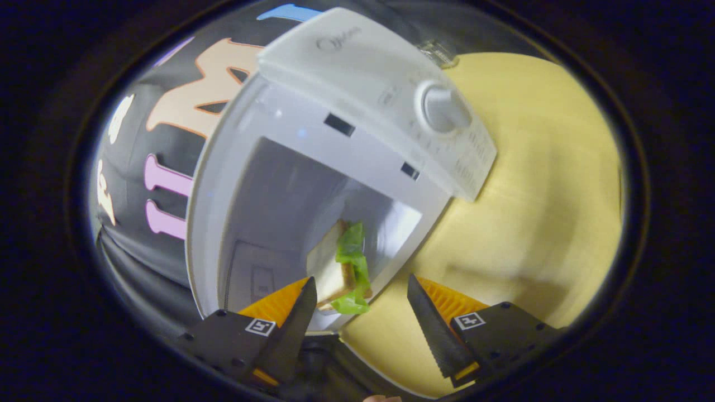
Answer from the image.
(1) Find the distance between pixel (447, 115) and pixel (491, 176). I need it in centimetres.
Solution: 12 centimetres.
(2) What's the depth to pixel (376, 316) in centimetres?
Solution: 22 centimetres.
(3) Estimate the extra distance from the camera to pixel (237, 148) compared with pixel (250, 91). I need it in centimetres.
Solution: 2 centimetres.
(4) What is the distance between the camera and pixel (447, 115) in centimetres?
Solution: 10 centimetres.
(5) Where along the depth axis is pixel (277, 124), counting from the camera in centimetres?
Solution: 10 centimetres.
